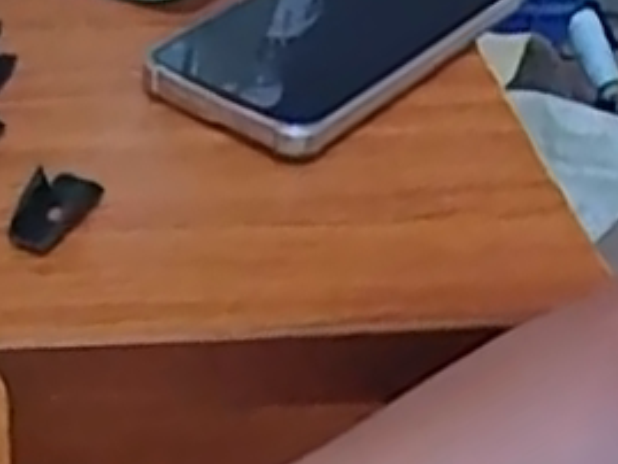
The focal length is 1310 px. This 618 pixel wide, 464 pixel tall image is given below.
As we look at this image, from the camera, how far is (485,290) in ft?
1.438

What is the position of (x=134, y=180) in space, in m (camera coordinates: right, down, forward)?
(-0.062, -0.018, 0.469)

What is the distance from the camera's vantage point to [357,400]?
440mm

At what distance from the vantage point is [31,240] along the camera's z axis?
0.431 metres

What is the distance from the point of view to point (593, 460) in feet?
1.139

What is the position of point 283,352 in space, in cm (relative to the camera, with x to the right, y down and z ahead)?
(-0.8, 3.8, 41.9)

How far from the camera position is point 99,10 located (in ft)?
1.822

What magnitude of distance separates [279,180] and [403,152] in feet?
0.169

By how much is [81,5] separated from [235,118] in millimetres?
112

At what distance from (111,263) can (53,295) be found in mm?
25

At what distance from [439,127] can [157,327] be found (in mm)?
162

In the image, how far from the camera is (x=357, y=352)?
42.3 cm

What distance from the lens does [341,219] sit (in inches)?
18.29

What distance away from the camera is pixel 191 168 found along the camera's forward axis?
48.0cm

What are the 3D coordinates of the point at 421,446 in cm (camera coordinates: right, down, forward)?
(2.7, 5.3, 32.5)

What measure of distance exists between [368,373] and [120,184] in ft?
0.365

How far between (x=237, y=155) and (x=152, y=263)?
72mm

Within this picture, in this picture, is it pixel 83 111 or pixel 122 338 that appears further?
pixel 83 111

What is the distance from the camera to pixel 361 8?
2.784 feet
